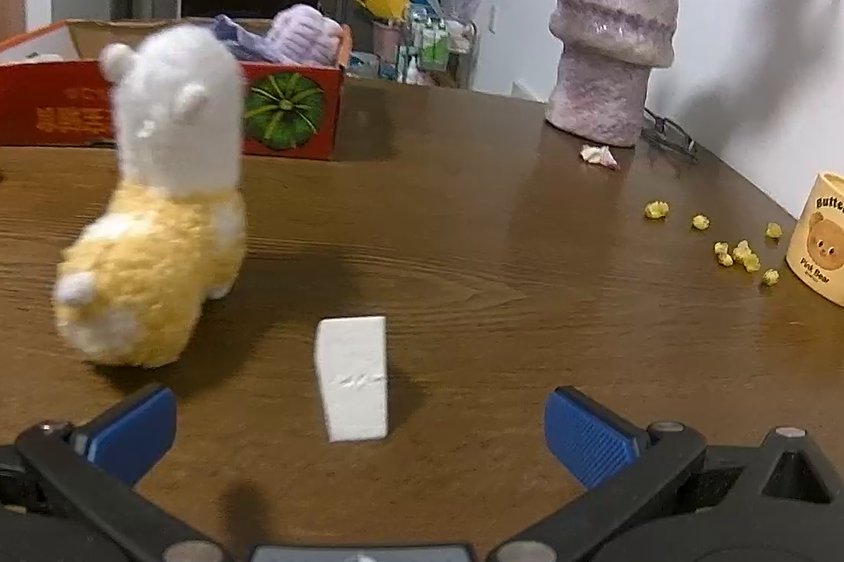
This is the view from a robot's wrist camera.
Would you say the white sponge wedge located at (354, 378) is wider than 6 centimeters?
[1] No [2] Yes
1
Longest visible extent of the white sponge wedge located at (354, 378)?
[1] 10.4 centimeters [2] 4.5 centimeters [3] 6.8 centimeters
2
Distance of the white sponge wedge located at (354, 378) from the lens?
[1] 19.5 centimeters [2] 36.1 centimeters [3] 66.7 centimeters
1
